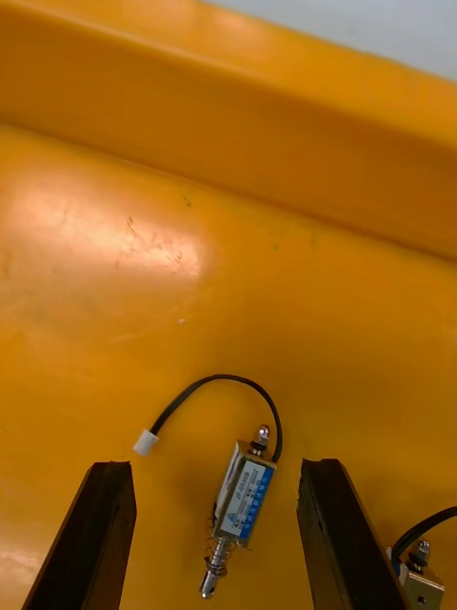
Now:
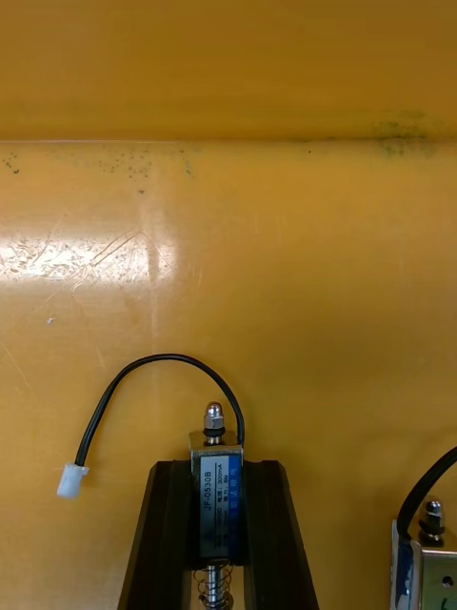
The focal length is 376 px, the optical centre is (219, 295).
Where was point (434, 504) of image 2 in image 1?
[425, 544]
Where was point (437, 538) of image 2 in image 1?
[419, 568]
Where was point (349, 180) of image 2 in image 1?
[428, 286]
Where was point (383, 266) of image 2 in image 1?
[434, 357]
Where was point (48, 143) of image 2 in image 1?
[217, 190]
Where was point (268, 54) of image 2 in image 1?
[414, 202]
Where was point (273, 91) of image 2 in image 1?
[403, 218]
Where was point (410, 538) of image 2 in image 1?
[401, 562]
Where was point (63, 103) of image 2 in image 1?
[252, 177]
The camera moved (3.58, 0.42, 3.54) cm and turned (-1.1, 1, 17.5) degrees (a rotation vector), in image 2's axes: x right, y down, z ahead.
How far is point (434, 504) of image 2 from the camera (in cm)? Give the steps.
Match in image 1: (425, 544)
Lens distortion: small
With the camera's turn undone = (425, 544) rotated by (1.1, -1, -17.5) degrees = (477, 461)
Parallax in x = 477 - 434 = 43 px
Pixels from centre = 477 - 219 = 258 px
Depth = (focal length * move right - pixels from centre * move ahead) / parallax = (376 * 3.58 - 258 * 3.54) / 43 = (1346.08 - 913.32) / 43 = 432.76 / 43 = 10.1 cm
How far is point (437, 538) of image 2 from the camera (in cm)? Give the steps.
Match in image 1: (419, 568)
Lens distortion: small
With the camera's turn undone = (419, 568) rotated by (1.1, -1, -17.5) degrees = (478, 485)
Parallax in y = 485 - 538 = -53 px
Pixels from centre = 485 - 295 = 190 px
Depth = (focal length * move down - pixels from centre * move ahead) / parallax = (376 * 0.42 - 190 * 3.54) / (-53) = (157.92 - 672.6) / (-53) = -514.68 / (-53) = 9.7 cm
